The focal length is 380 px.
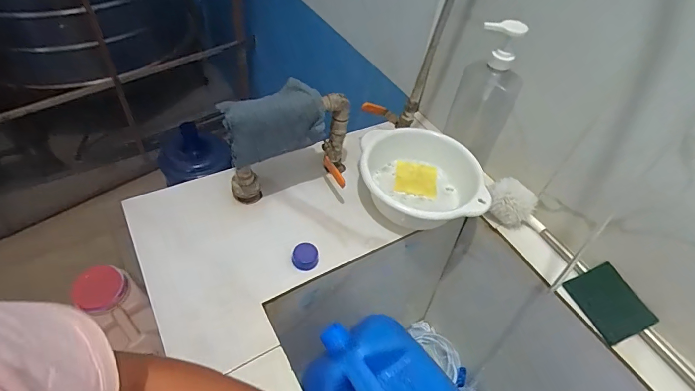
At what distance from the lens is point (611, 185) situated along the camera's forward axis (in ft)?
1.849

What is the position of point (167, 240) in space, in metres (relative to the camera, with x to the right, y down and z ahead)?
(-0.274, 0.069, 0.585)

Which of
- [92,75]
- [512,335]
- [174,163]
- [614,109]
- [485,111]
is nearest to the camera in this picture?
[614,109]

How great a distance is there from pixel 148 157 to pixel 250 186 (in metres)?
1.498

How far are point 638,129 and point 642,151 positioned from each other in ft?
0.103

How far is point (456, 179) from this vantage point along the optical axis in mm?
705

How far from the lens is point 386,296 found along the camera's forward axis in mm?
793

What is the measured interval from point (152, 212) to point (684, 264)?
78.3 cm

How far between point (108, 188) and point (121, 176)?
7.5cm

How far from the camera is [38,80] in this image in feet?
4.971

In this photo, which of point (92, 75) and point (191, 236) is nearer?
point (191, 236)

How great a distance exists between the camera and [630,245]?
1.867ft

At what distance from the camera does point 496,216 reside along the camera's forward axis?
66.2 centimetres

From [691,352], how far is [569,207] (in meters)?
0.242

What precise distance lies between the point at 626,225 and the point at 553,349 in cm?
28.0

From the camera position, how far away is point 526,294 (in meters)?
0.710

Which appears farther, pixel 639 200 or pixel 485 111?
pixel 485 111

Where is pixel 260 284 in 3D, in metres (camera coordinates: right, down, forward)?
(-0.124, 0.126, 0.549)

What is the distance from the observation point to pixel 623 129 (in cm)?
52.7

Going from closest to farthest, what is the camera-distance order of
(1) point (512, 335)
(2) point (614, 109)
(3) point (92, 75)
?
1. (2) point (614, 109)
2. (1) point (512, 335)
3. (3) point (92, 75)

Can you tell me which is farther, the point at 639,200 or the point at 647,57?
the point at 639,200

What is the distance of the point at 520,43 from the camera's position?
0.575 meters

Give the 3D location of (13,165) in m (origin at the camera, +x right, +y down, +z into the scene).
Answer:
(-1.379, -0.122, 1.585)
